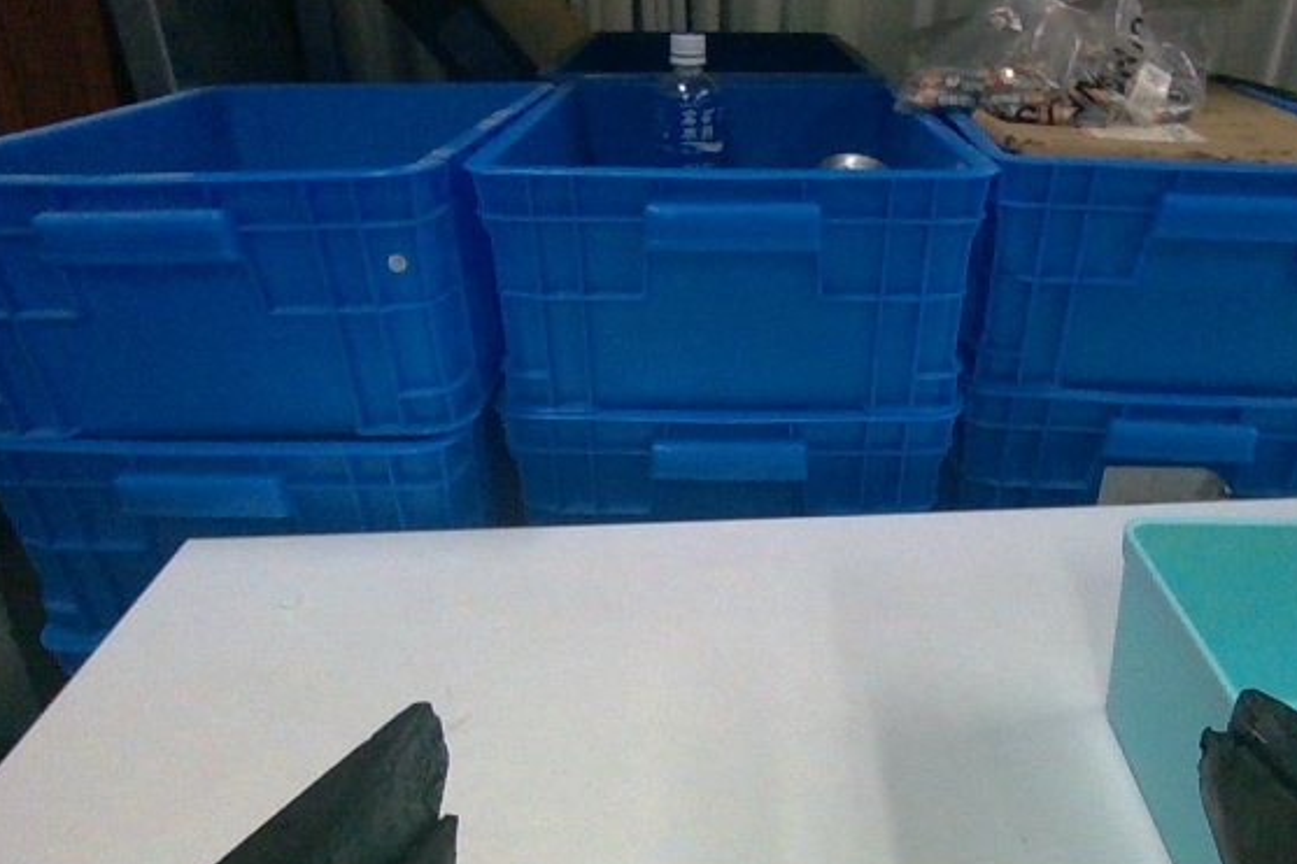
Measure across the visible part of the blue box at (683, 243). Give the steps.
Physical size ≈ 28.8 cm
Edges: (495, 245), (972, 241)
Size in the image = √((972 − 495)² + (245 − 241)²) = 477 px
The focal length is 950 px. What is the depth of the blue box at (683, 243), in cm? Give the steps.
Depth = focal length × physical size ÷ size in the image = 950 × 28.8 ÷ 477 = 57.4 cm
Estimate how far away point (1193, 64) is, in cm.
82.4
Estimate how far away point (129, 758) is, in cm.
42.7
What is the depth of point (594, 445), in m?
0.631
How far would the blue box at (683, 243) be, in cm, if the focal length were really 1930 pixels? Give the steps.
Depth = focal length × physical size ÷ size in the image = 1930 × 28.8 ÷ 477 = 116.5 cm
